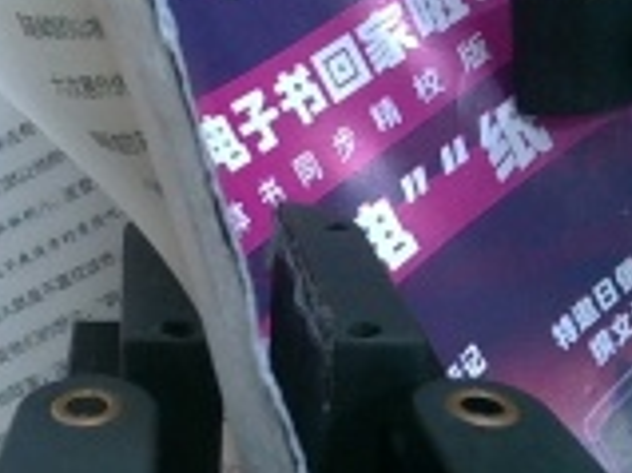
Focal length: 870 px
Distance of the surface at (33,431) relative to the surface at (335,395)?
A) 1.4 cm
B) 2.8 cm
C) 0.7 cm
B)

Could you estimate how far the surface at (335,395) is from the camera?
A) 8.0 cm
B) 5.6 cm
A)

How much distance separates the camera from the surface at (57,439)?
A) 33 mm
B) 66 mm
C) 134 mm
B)

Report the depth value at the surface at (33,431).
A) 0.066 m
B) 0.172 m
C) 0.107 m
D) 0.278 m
A)

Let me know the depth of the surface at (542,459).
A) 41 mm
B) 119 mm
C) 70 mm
C)

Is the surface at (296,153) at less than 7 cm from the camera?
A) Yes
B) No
B)

